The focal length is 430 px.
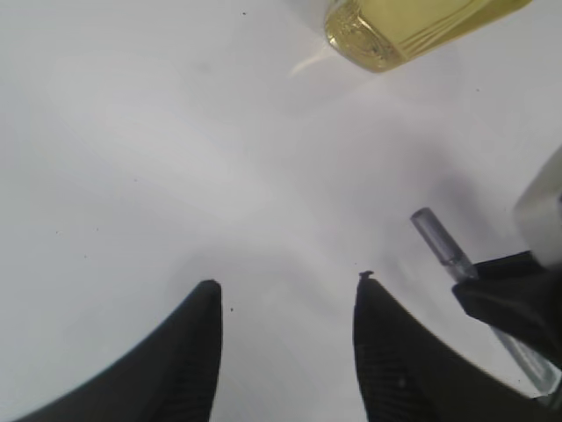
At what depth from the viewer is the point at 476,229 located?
1.040 feet

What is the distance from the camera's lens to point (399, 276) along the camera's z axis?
29.7 cm

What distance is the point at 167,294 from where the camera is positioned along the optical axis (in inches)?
10.14

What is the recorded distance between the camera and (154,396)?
0.07 meters

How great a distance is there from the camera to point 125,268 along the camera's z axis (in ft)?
0.82

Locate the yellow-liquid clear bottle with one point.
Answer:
(413, 26)

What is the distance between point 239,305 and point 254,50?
159 mm

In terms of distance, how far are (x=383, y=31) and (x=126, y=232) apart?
188 millimetres

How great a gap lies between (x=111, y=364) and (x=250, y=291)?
0.09 m

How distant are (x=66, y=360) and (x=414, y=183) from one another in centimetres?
24.3

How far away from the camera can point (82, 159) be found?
0.24 m

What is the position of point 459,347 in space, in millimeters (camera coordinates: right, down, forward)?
(129, 109, 315)

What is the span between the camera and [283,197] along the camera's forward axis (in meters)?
0.28

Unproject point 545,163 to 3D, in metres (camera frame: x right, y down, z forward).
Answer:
(0.201, -0.025, 0.332)

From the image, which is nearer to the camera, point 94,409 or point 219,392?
point 94,409

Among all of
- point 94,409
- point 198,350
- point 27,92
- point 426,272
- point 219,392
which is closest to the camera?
point 94,409

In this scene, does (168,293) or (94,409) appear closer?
(94,409)

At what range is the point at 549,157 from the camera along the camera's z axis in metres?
0.33
